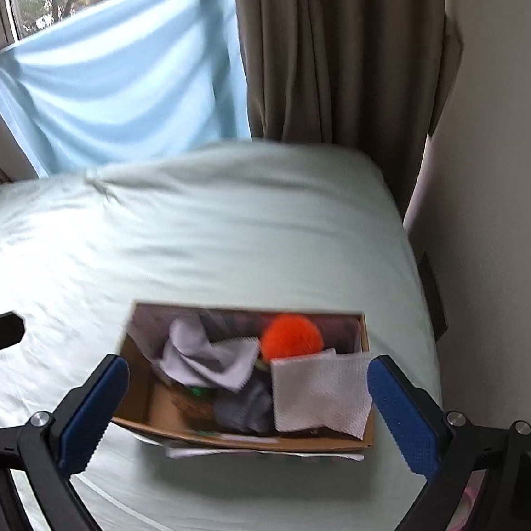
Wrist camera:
1. How wide does the hand have to open to take the orange pom-pom ball?
Approximately 0.069 meters.
2. The white textured cloth @ [322, 393] and the cardboard box: which of them is farther from the lens?
The cardboard box.
3. Next, the distance between the white textured cloth @ [322, 393] and the grey cloth @ [200, 359].
Approximately 0.147 meters.
4. Determine the distance from the bed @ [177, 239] to the light blue sheet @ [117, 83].
Approximately 0.751 meters.
